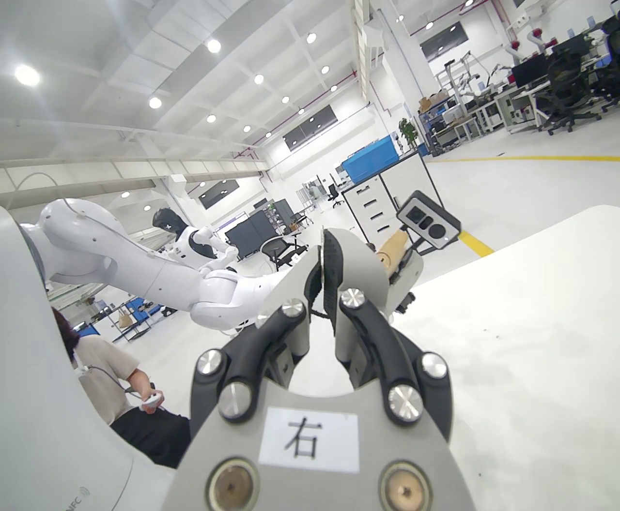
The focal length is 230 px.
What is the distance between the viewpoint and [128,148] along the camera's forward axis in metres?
4.332

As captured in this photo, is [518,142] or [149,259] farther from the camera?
[518,142]

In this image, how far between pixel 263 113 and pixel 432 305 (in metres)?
6.642

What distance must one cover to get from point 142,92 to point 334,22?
3.838 m

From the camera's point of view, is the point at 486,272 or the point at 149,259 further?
the point at 486,272

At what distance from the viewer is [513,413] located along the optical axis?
24.5 cm

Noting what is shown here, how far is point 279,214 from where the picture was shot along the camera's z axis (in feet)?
14.602

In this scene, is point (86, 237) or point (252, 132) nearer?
point (86, 237)

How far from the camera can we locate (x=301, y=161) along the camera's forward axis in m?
6.220

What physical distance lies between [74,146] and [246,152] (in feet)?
12.414

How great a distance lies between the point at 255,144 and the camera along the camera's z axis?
6.449 meters

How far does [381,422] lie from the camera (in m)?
0.052

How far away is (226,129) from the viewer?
18.466 feet

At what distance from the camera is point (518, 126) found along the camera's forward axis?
4.124 metres

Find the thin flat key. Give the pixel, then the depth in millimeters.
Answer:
(321, 277), 116 millimeters

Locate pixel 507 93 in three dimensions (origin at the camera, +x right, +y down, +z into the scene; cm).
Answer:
(328.1, -256.7, 379.2)

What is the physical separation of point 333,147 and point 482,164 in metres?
3.578

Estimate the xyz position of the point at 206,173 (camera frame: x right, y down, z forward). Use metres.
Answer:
(-2.850, -1.801, 5.895)

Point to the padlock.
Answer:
(393, 248)
